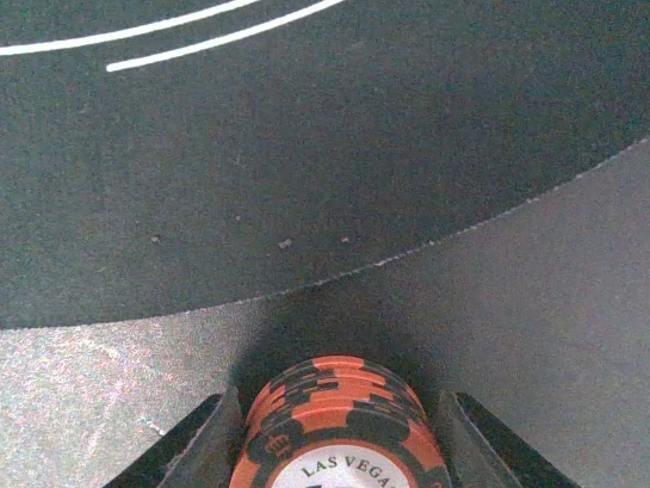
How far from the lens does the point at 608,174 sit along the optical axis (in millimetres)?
90

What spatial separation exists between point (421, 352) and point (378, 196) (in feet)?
0.112

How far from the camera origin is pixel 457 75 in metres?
0.083

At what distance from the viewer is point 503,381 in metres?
0.098

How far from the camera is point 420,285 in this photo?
9.3 cm

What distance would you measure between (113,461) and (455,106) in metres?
0.101

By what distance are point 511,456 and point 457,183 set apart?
4.7 cm

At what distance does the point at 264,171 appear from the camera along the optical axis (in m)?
0.086

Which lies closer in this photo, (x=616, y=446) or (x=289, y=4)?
(x=289, y=4)

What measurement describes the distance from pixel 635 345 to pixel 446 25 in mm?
76

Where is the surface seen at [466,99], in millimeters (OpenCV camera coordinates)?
(26, -26, 84)

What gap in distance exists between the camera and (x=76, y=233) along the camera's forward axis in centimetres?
8.8

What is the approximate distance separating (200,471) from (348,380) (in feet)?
0.097

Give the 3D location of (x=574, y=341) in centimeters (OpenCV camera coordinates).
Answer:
(5.2, 2.1, 9.7)

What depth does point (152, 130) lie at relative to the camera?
0.276ft

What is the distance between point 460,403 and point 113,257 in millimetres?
70

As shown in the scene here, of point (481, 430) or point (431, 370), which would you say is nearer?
point (481, 430)

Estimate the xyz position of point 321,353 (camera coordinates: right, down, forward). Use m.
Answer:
(-0.001, 0.023, 0.096)

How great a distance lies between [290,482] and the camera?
77 millimetres

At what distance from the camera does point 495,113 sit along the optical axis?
0.085 m
